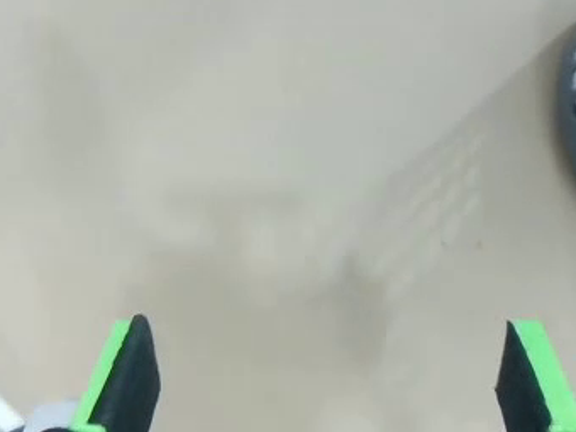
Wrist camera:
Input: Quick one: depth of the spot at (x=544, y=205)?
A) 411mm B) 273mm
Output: A)
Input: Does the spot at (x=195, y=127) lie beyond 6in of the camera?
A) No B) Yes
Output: B)
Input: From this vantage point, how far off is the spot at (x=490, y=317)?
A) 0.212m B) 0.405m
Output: B)
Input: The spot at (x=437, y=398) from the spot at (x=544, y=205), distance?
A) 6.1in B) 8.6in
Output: A)
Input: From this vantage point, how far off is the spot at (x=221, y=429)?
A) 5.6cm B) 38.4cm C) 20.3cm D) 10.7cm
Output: B)
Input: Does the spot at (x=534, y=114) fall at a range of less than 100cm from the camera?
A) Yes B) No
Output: A)
